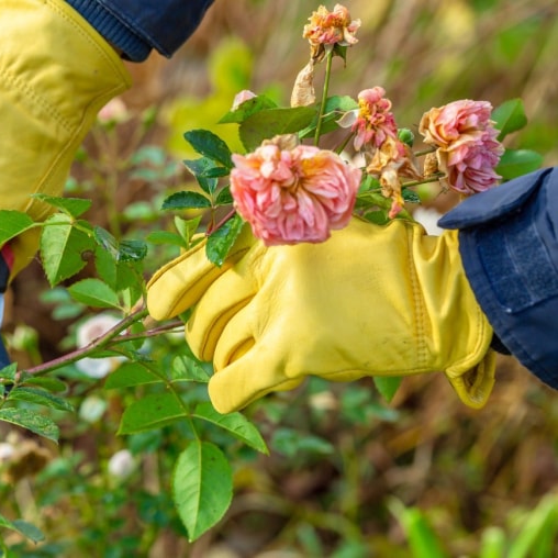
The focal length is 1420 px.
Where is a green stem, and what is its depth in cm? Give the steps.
Position in the image: (324, 96)
Opposite edges: (315, 146), (332, 49)
Apparent span = sqrt((332 - 315)^2 + (146 - 49)^2) = 98 px
Actual span: about 5.3 cm
Depth = focal length * actual span / apparent span = 1420 * 5.3 / 98 = 76.8 cm
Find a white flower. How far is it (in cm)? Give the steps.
Position in the image: (92, 335)
Opposite edges: (96, 378), (98, 314)
Apparent span = sqrt((98 - 96)^2 + (378 - 314)^2) = 64 px
Actual span: about 5.0 cm
Depth = focal length * actual span / apparent span = 1420 * 5.0 / 64 = 110.9 cm
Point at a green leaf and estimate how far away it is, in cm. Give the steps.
Position in the image: (201, 487)
Opposite edges: (198, 537), (203, 443)
Apparent span = sqrt((203 - 198)^2 + (537 - 443)^2) = 94 px
Actual span: about 5.6 cm
Depth = focal length * actual span / apparent span = 1420 * 5.6 / 94 = 84.6 cm
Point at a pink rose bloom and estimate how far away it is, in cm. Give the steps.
Position in the image: (293, 192)
Opposite edges: (230, 188), (354, 197)
Apparent span = sqrt((354 - 230)^2 + (197 - 188)^2) = 124 px
Actual span: about 6.2 cm
Depth = focal length * actual span / apparent span = 1420 * 6.2 / 124 = 71.0 cm
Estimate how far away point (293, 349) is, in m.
0.779
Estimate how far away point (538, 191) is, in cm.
77.8
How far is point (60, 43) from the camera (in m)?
0.964
